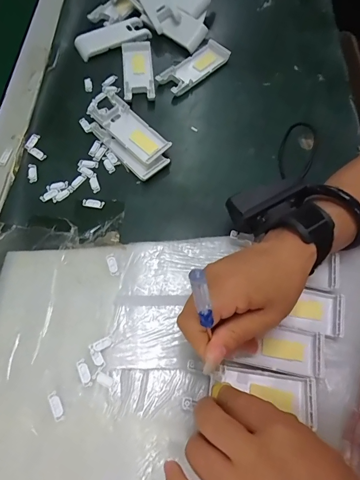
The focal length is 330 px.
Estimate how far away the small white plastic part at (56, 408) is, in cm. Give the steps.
Opposite edges: (51, 393), (60, 419)
Physical span: about 2.3 cm
Span in pixels = sqrt((60 - 51)^2 + (419 - 393)^2) = 28 px
Depth = focal length * physical span / span in pixels = 330 * 2.3 / 28 = 27.1 cm
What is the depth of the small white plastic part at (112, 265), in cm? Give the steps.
Opposite edges: (109, 254), (115, 275)
Physical span: about 2.1 cm
Span in pixels = sqrt((115 - 109)^2 + (275 - 254)^2) = 22 px
Depth = focal length * physical span / span in pixels = 330 * 2.1 / 22 = 31.5 cm
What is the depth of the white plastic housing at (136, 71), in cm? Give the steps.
Opposite edges: (146, 41), (149, 100)
Physical span: about 8.1 cm
Span in pixels = sqrt((149 - 146)^2 + (100 - 41)^2) = 59 px
Depth = focal length * physical span / span in pixels = 330 * 8.1 / 59 = 45.3 cm
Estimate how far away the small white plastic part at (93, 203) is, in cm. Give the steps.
Opposite edges: (82, 201), (104, 205)
Physical span: about 2.5 cm
Span in pixels = sqrt((104 - 82)^2 + (205 - 201)^2) = 22 px
Depth = focal length * physical span / span in pixels = 330 * 2.5 / 22 = 37.5 cm
